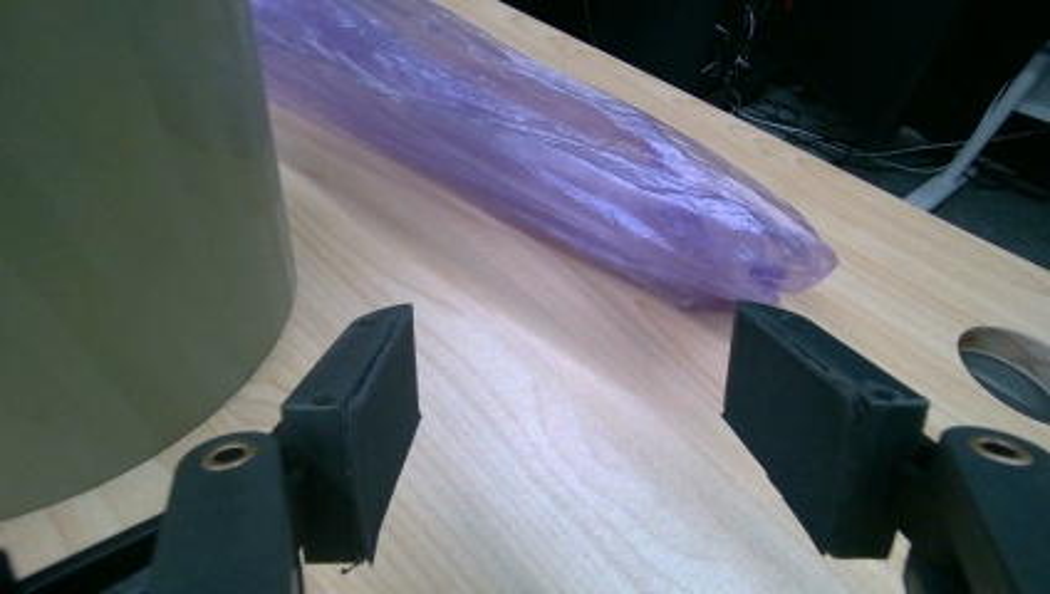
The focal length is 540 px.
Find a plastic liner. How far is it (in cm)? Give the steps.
Pixel: (380, 68)
Edge pixels: (503, 215), (571, 81)
Size in the image = sqrt((571 - 503)^2 + (215 - 81)^2) = 150 px
Physical size: about 6.8 cm
Distance from the camera = focal length * physical size / size in the image = 540 * 6.8 / 150 = 24.5 cm
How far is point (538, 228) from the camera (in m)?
0.247
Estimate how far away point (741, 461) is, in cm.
17.8
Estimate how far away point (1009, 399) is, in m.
0.207
